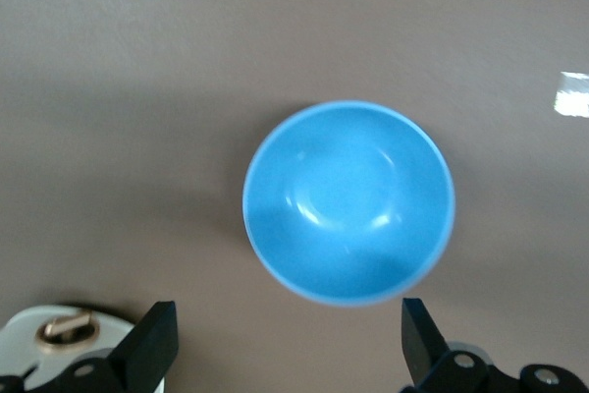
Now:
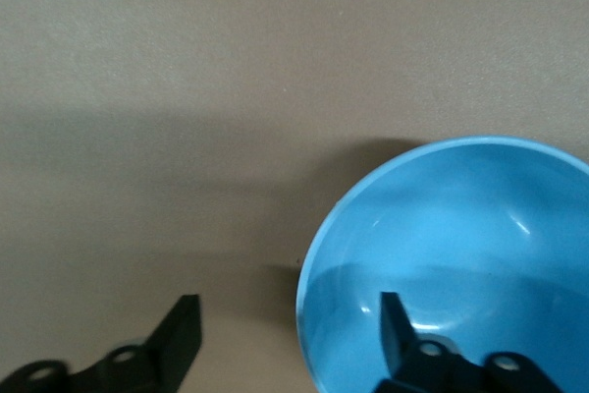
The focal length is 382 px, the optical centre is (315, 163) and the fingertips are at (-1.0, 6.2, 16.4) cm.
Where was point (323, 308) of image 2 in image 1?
[262, 212]
